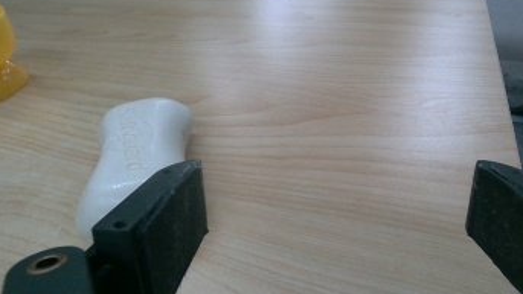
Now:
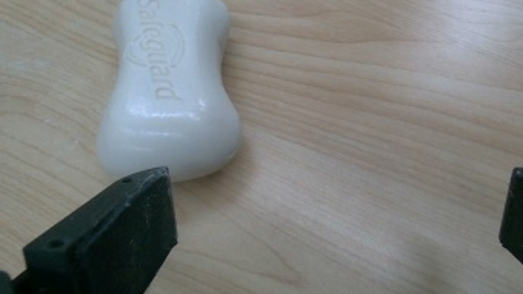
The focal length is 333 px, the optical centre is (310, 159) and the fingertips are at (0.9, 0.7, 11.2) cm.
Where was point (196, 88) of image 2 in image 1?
[160, 160]
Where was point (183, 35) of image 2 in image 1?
[152, 127]
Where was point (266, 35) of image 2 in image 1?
[224, 128]
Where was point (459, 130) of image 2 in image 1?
[387, 171]
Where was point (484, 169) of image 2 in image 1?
[412, 196]
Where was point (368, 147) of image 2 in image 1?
[311, 195]
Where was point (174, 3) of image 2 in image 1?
[147, 108]
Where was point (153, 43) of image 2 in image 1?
[127, 135]
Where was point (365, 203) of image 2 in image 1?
[312, 238]
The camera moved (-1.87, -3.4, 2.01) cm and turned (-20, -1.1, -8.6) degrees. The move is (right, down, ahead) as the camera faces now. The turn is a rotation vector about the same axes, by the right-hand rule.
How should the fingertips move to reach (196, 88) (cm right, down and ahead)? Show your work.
In image 1: (160, 160)
Lens distortion: small
Without the rotation = (160, 160) rotated by (20, 1.1, 8.6) degrees = (167, 15)
Shift in y = 15 - 88 = -73 px
Pixels from centre = 15 - 159 = -144 px
Depth = (focal length * move down - pixels from centre * move ahead) / shift = (333 * (-3.4) - (-144) * 2.01) / (-73) = (-1132.2 - (-289.44)) / (-73) = -842.76 / (-73) = 11.5 cm
Right of the camera = (x - centre x) * depth / focal length = (196 - 310) * 11.5 / 333 = -3.9 cm
Down from the camera = (y - centre y) * depth / focal length = (88 - 159) * 11.5 / 333 = -2.5 cm
Offset = (right, down, depth) - fingertips = (-3.9, -2.5, 11.5) - (0.9, 0.7, 11.2) = (-4.8, -3.2, 0.3) cm
If I closed now, would that point be between the fingertips? no
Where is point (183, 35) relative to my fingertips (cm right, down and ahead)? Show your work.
In image 1: (152, 127)
Lens distortion: small
Without the rotation = (152, 127) rotated by (20, 1.1, 8.6) degrees = (159, -25)
Shift in y = -25 - 35 = -60 px
Pixels from centre = -25 - 159 = -184 px
Depth = (focal length * move down - pixels from centre * move ahead) / shift = (333 * (-3.4) - (-184) * 2.01) / (-60) = (-1132.2 - (-369.84)) / (-60) = -762.36 / (-60) = 12.7 cm
Right of the camera = (x - centre x) * depth / focal length = (183 - 310) * 12.7 / 333 = -4.8 cm
Down from the camera = (y - centre y) * depth / focal length = (35 - 159) * 12.7 / 333 = -4.7 cm
Offset = (right, down, depth) - fingertips = (-4.8, -4.7, 12.7) - (0.9, 0.7, 11.2) = (-5.7, -5.4, 1.5) cm
If I closed now, would that point be between the fingertips? no
